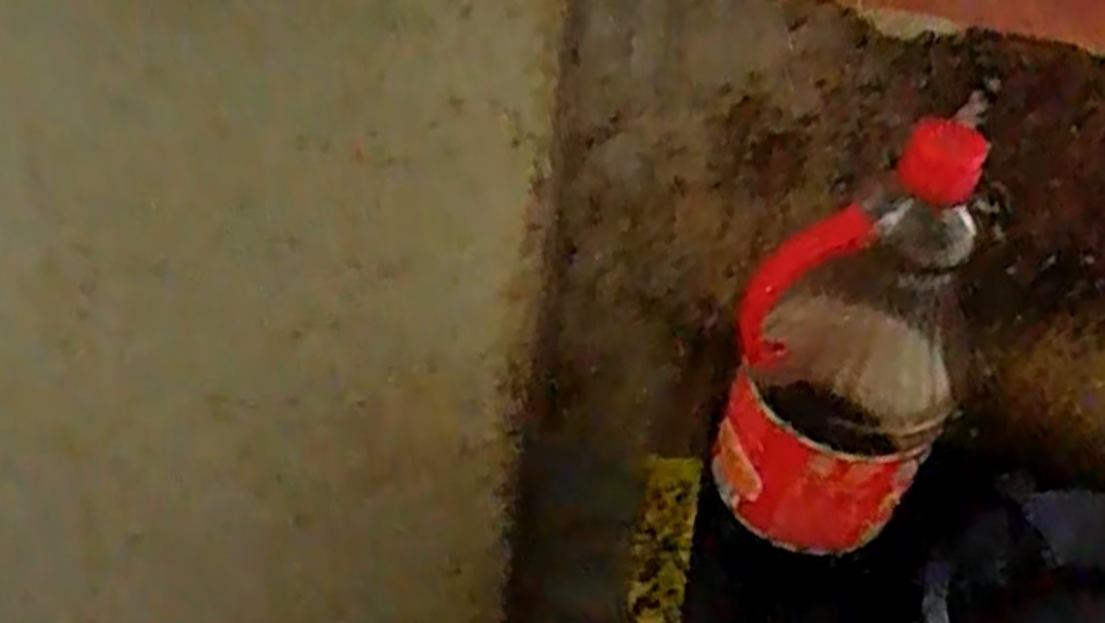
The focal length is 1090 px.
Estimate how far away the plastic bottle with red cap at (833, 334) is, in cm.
56.7
